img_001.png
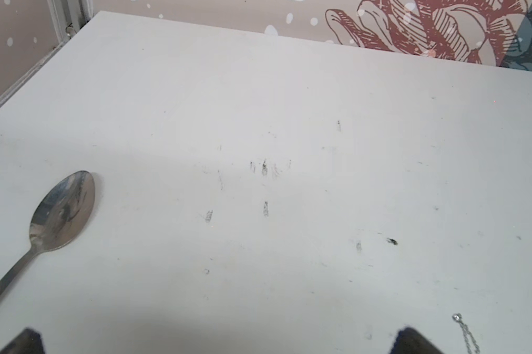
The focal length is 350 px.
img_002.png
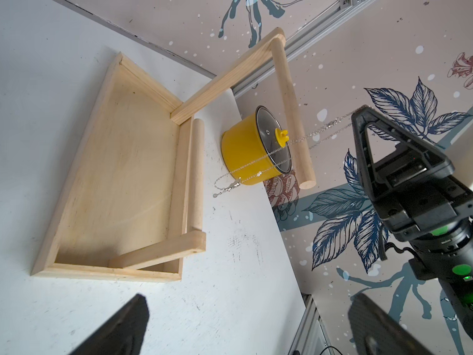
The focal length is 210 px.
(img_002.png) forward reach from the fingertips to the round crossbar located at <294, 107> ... 19.2 cm.
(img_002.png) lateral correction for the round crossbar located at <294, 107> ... Right.
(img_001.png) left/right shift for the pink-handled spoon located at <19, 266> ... Left 11.3 cm.
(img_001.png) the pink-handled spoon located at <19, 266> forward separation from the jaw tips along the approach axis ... 9.0 cm.
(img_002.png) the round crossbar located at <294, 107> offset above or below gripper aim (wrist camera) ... Up 5.1 cm.
